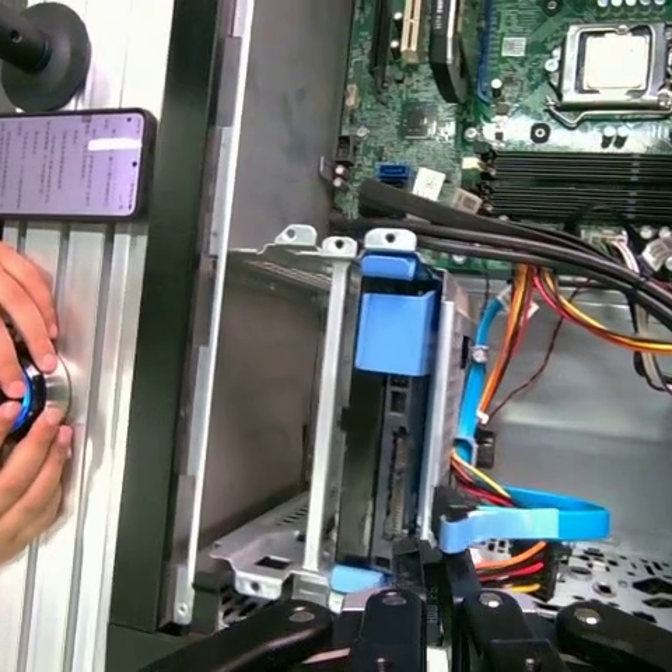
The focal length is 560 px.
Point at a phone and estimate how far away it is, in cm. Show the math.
Pixel: (59, 167)
Edges: (59, 112), (59, 220)
Size in the image = 220 - 112 = 108 px
Physical size ~ 7.9 cm
Distance = focal length * physical size / size in the image = 560 * 7.9 / 108 = 41.0 cm
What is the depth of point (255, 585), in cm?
19.1
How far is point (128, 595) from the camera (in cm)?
18.5
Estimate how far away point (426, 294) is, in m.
0.188
